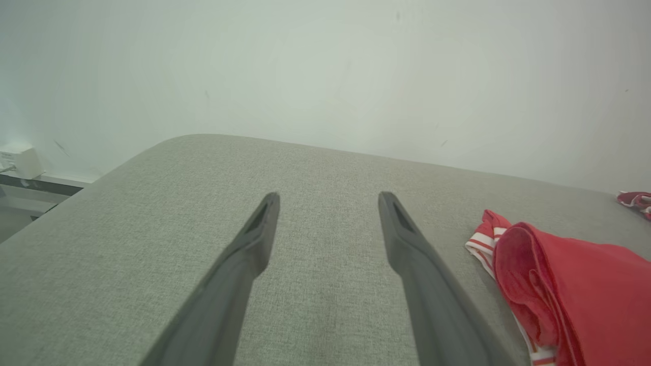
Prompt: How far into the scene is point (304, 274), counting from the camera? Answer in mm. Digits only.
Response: 217

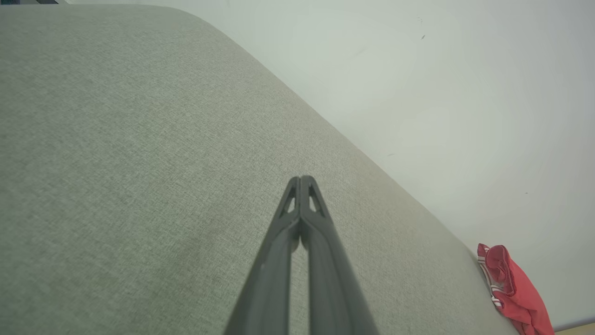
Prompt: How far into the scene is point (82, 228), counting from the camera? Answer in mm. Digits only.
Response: 130

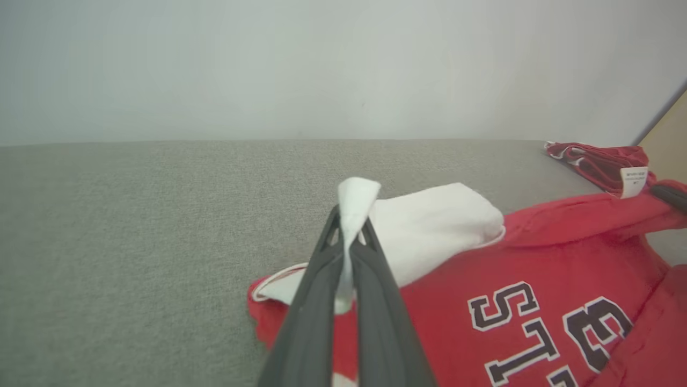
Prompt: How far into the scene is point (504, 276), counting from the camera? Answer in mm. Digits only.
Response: 209

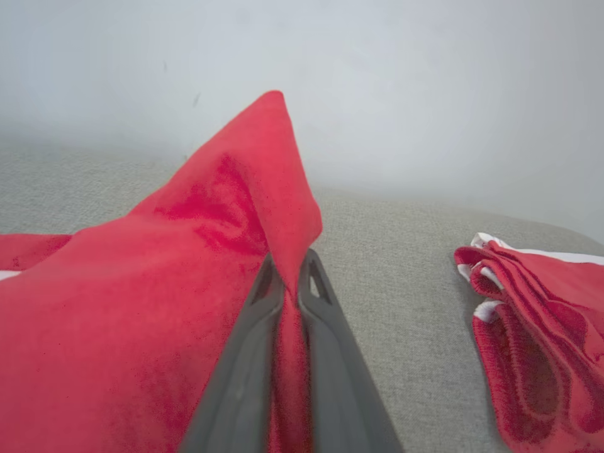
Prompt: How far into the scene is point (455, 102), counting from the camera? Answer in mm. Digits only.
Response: 350

